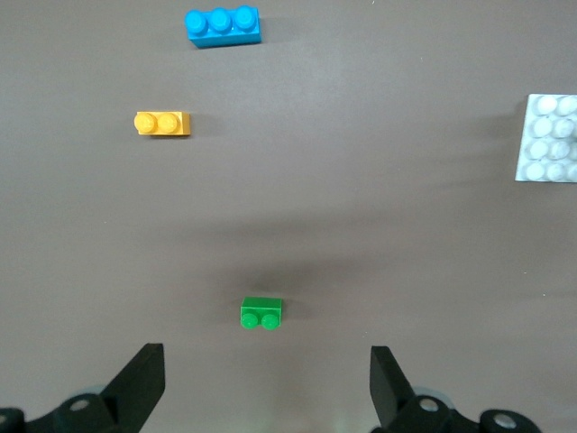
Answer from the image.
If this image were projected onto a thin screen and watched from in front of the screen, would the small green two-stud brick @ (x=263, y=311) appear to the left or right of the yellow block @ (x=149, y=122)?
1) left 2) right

2

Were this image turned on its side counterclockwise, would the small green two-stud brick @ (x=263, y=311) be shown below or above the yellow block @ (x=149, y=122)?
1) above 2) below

1

